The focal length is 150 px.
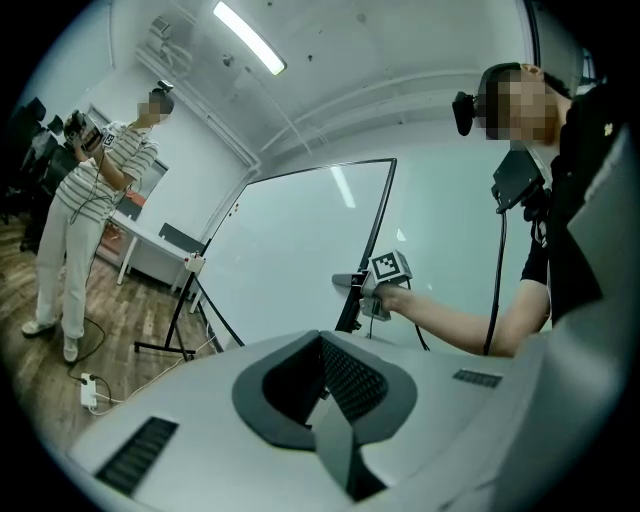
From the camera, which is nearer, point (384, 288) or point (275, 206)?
point (384, 288)

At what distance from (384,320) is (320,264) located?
9.79 inches

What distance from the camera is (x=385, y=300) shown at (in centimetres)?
30.6

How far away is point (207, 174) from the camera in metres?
2.042

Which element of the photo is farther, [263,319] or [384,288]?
[263,319]

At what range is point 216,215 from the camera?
2.268 m

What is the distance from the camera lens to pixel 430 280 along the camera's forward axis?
54.0 centimetres

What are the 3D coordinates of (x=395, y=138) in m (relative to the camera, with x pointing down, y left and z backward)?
(-1.324, -0.881, -1.372)

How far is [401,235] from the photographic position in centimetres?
70.3

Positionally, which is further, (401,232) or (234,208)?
(234,208)

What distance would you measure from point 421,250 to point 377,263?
45.0cm

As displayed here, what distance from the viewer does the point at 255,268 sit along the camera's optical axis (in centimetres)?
62.8

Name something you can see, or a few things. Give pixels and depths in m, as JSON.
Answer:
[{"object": "whiteboard", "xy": [301, 251], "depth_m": 0.542}]

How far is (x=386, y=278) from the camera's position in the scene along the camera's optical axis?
30.0 cm

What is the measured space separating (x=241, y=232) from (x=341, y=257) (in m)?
0.661

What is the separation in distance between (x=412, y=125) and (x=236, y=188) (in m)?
2.877

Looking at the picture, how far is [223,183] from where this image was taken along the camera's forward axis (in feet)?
7.460

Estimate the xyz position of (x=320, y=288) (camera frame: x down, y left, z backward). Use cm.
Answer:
(10.2, -0.6, -44.2)
